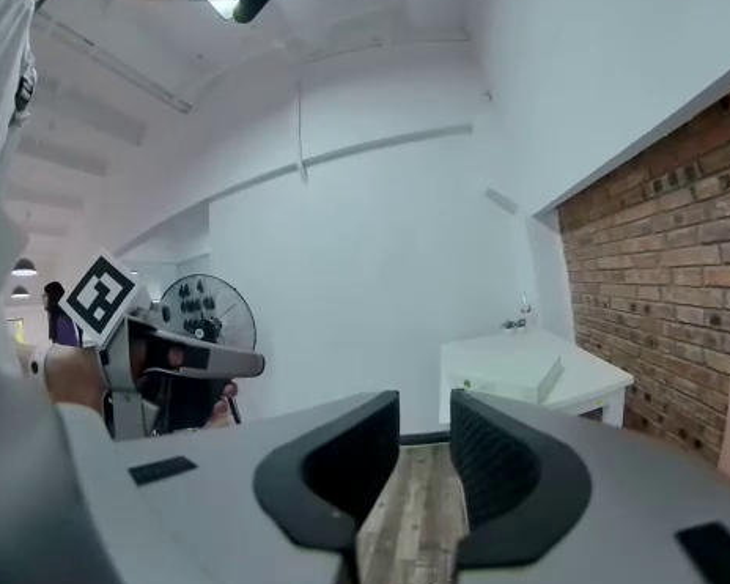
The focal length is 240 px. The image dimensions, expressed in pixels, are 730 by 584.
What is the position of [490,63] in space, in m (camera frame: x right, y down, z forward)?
(0.768, -1.567, 1.055)

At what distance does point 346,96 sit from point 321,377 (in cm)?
216.1

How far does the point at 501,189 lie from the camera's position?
1.192 metres

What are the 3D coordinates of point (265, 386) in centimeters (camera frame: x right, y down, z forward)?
(-84.4, 77.8, 192.9)

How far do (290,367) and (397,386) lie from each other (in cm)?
83.4

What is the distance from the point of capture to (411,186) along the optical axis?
1.489m

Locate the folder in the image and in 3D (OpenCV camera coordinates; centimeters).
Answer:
[521,377], at (44.0, 25.8, 57.7)

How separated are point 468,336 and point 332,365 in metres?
0.969

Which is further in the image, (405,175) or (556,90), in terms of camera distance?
(405,175)

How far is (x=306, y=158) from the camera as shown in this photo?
1.673 meters

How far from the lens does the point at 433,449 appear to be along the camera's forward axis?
1.516 metres

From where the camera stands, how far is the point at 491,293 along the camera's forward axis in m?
1.355

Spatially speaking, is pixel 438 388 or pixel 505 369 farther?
pixel 438 388

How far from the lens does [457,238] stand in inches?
55.66

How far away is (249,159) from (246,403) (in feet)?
6.848

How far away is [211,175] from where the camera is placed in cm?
199.8

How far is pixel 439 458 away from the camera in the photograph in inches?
55.17

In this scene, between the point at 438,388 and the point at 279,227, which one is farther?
the point at 279,227
